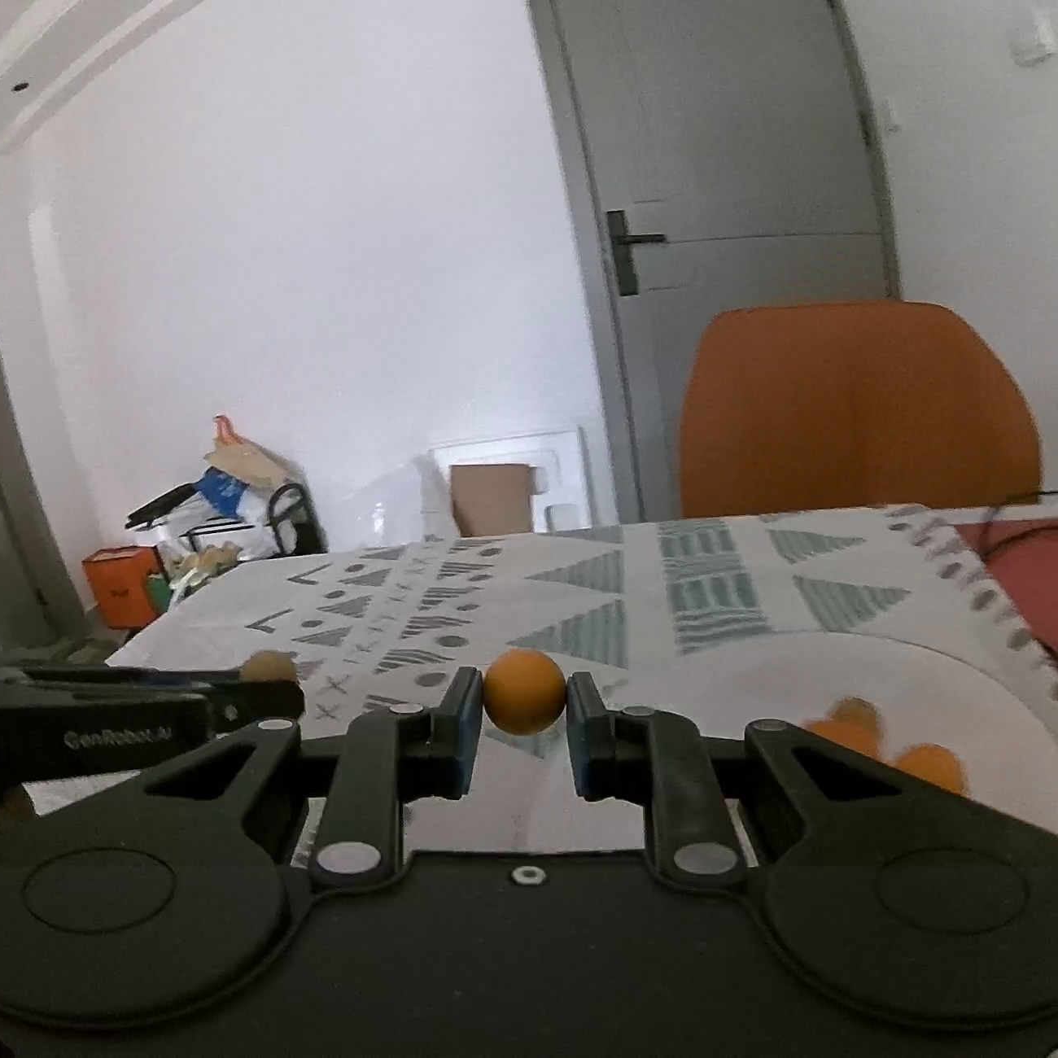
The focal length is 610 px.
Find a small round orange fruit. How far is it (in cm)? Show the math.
Pixel: (524, 692)
Opposite edges: (524, 649), (524, 736)
Span in the image = 736 - 649 = 87 px
Real span ≈ 1.8 cm
Depth = focal length * real span / span in the image = 610 * 1.8 / 87 = 12.6 cm
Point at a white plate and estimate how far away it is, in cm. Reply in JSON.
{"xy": [878, 701], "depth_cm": 23.2}
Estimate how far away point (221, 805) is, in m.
0.06
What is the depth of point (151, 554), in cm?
207.6
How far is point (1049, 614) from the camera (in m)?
0.28
